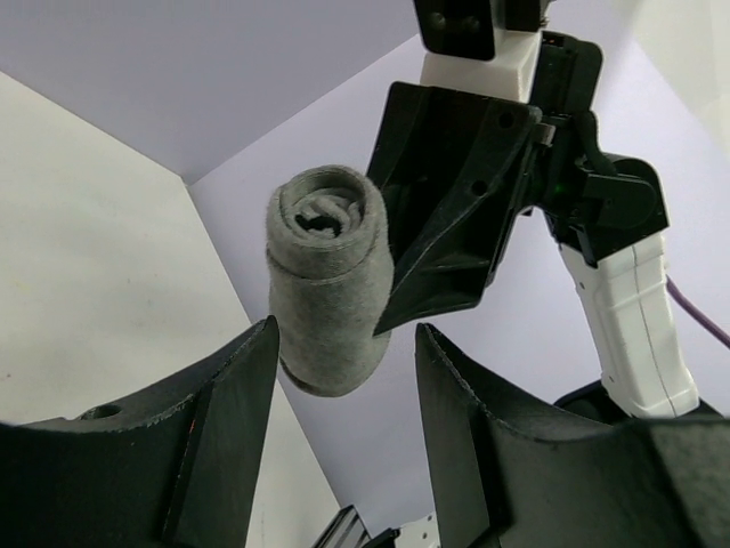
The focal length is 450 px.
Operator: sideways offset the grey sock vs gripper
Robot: It's 0.5 cm left.
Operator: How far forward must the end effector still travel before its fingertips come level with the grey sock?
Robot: 1.0 cm in the pointing direction.
